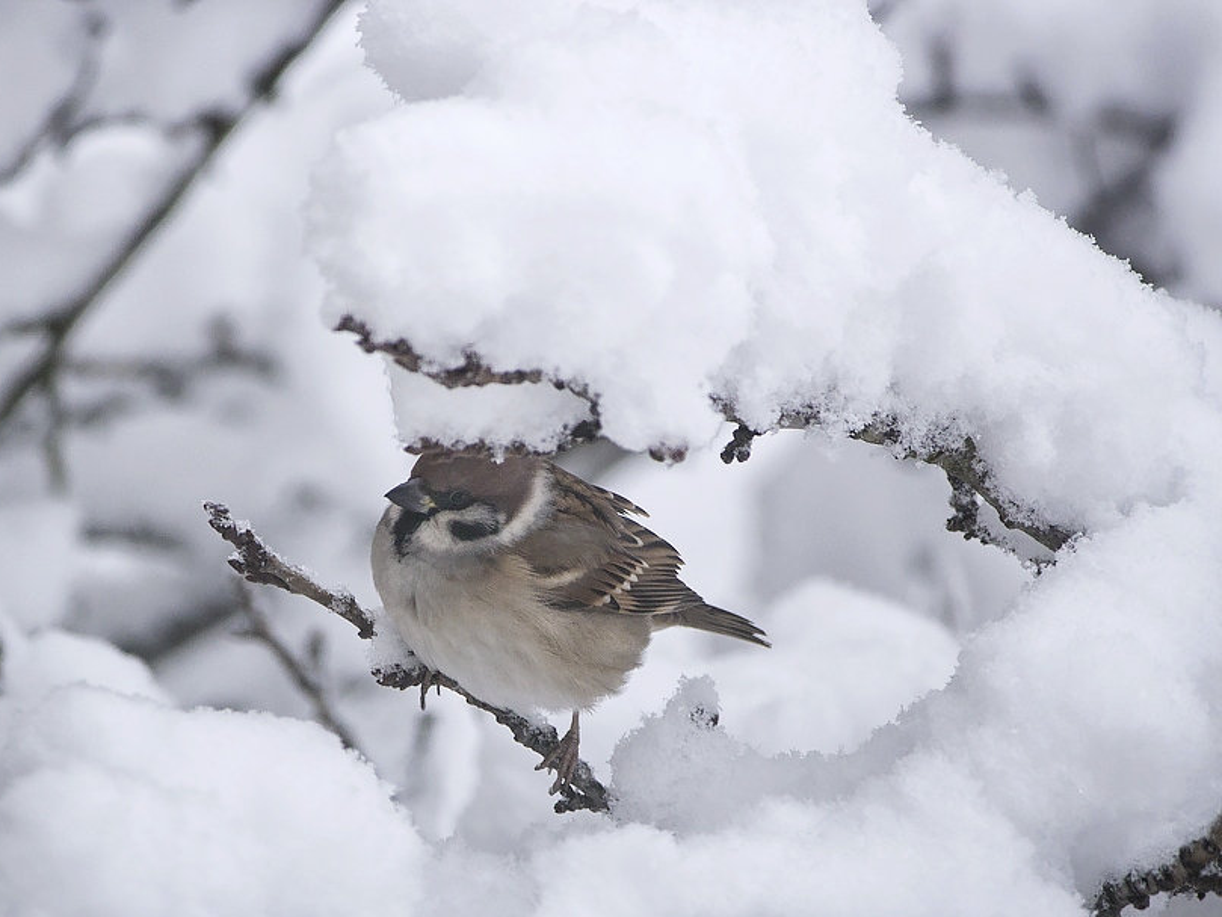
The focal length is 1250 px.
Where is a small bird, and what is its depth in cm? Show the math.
Pixel: (529, 583)
Edges: (381, 520), (768, 644)
Size in pixels = sqrt((768 - 381)^2 + (644 - 520)^2) = 406 px
Real size: about 12.2 cm
Distance = focal length * real size / size in pixels = 1250 * 12.2 / 406 = 37.6 cm
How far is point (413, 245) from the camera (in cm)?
20.3
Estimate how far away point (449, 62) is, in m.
0.232
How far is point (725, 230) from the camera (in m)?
0.216
